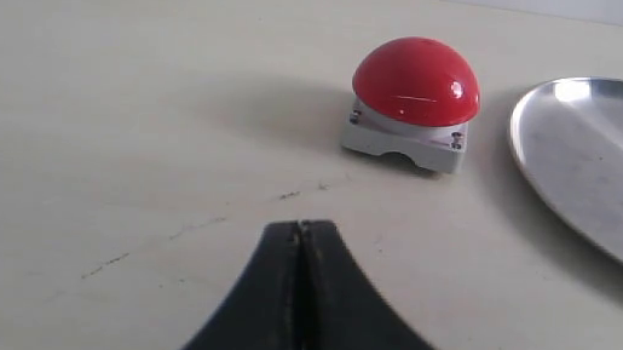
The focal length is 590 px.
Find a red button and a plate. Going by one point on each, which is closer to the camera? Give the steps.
Red button: at (414, 80), depth: about 41.0 cm
Plate: at (610, 170), depth: about 45.6 cm
Depths: 41.0 < 45.6
Closer to the camera: red button
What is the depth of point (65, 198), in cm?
36.5
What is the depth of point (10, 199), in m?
0.360
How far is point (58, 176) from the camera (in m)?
0.380
